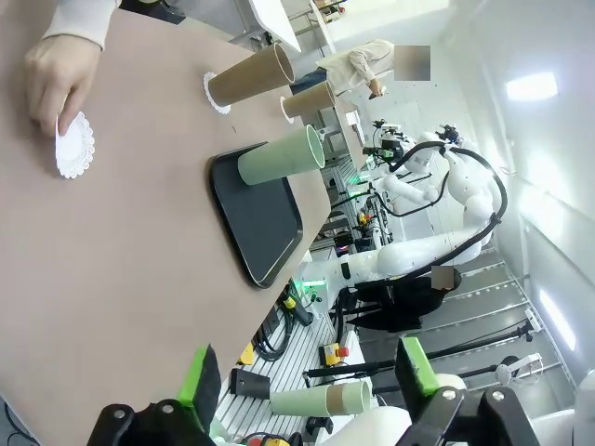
The distance from the camera to the spot at pixel column 274, row 374 is 87cm.
The spot at pixel column 508, row 232 appears at a camera distance of 431cm.
Relative to the spot at pixel column 62, row 411, the spot at pixel column 552, row 361 is further back by 255cm.
The image puts the spot at pixel column 118, row 218 at a depth of 36cm.
The actual distance between the spot at pixel column 552, row 361 and the spot at pixel column 91, row 389 is close to 422cm.
Between the spot at pixel column 565, row 360 and the spot at pixel column 91, row 389, the one that lies farther from the camera is the spot at pixel column 565, row 360.
